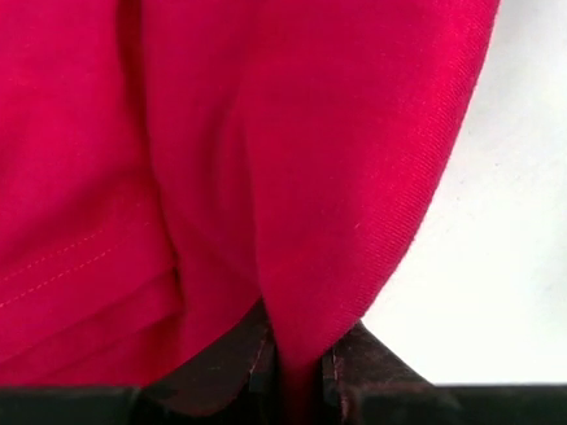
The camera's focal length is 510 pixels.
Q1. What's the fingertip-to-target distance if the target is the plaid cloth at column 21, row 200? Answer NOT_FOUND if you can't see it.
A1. NOT_FOUND

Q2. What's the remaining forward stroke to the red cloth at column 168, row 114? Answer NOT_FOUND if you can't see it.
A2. 1.3 in

